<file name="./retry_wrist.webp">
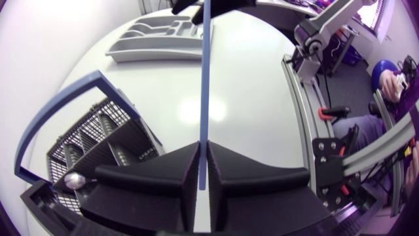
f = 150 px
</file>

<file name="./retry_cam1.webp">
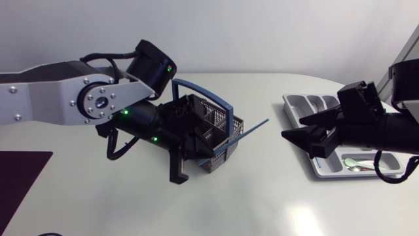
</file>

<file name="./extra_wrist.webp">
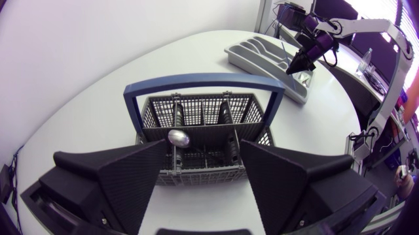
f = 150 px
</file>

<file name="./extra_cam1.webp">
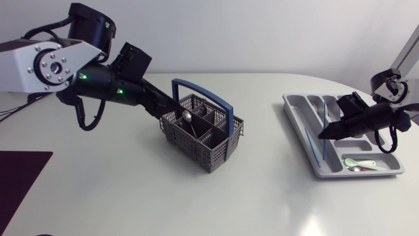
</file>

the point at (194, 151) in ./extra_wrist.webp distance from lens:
11.6 inches
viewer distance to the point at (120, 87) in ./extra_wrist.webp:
18.3 inches
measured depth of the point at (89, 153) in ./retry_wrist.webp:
6.3 inches
